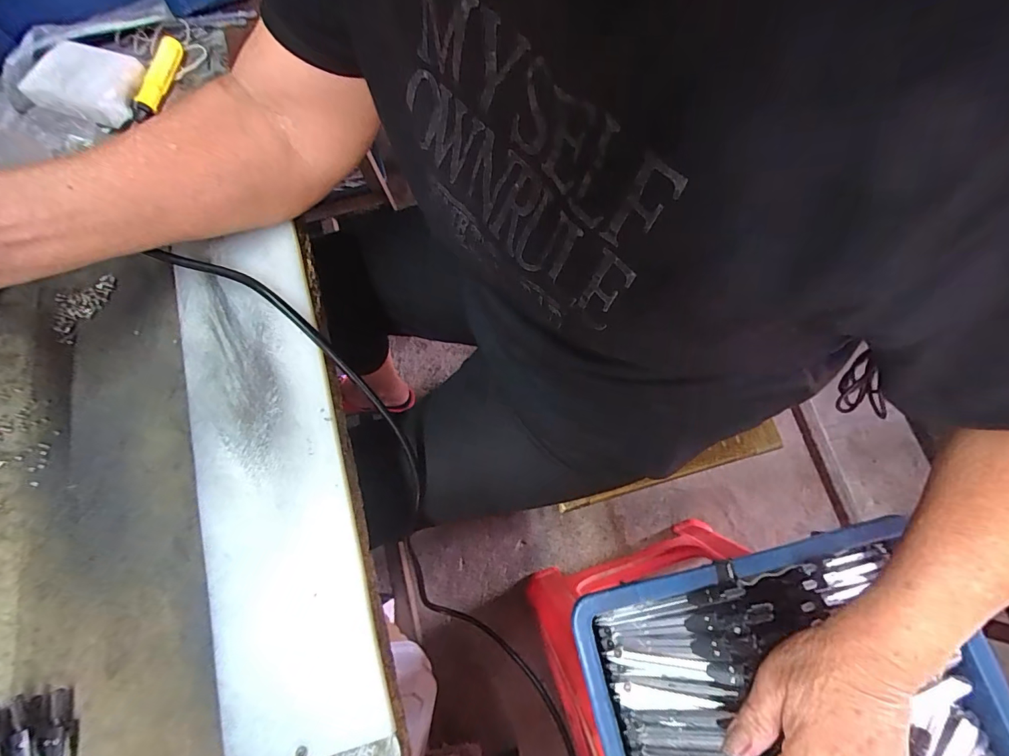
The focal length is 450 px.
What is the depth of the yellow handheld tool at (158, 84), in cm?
38.6
